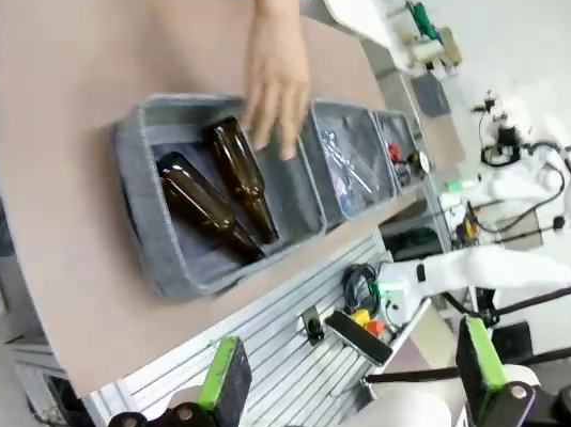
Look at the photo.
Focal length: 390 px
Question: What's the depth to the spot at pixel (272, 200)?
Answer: 0.63 metres

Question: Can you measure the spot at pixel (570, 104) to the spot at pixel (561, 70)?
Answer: 0.29 metres

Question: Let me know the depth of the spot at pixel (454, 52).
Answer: 2.46 metres

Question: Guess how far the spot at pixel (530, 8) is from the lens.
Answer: 2.51 metres

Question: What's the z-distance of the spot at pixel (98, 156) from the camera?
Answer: 0.42 metres

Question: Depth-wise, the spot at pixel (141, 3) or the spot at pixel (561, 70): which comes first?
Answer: the spot at pixel (141, 3)

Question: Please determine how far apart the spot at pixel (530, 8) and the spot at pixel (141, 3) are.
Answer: 3.39 metres

